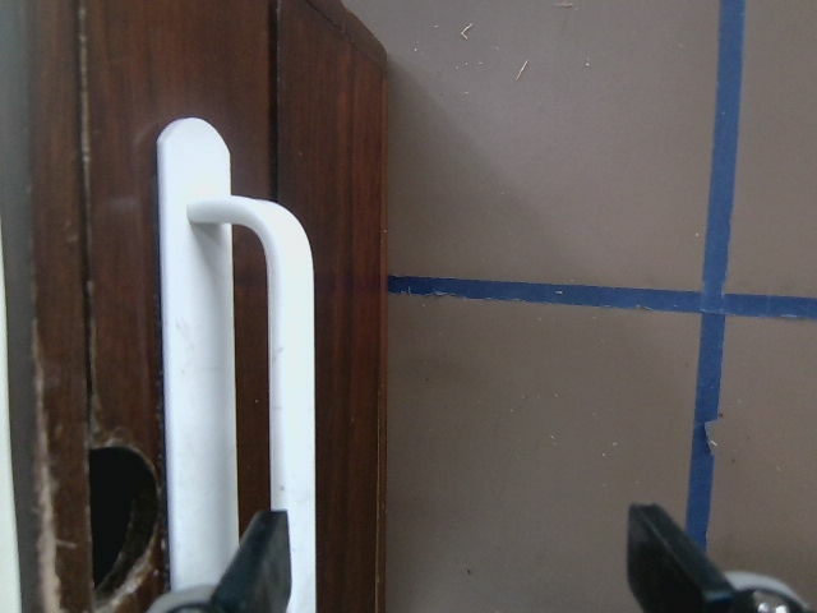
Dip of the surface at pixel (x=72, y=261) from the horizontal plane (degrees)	87
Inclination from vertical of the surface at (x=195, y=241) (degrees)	6
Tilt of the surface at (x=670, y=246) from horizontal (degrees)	0
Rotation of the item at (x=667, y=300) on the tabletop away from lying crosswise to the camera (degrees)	2
